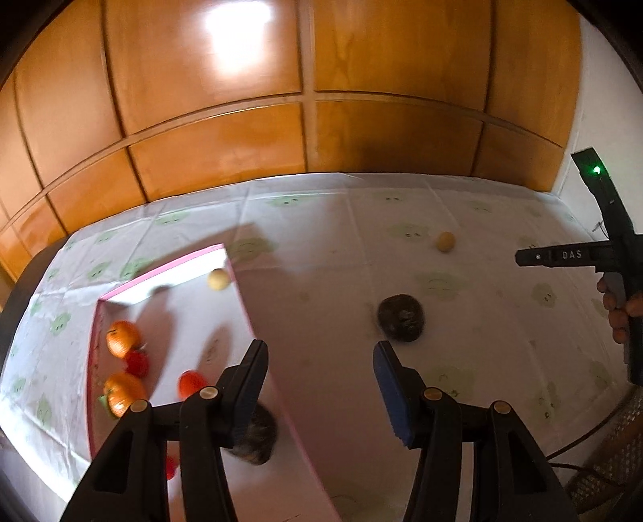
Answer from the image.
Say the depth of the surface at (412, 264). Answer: 27.6 cm
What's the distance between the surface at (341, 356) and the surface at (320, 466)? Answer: 9.3 cm
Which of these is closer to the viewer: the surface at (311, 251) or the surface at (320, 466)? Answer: The surface at (320, 466)
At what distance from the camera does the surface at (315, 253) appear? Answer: 28.7 cm
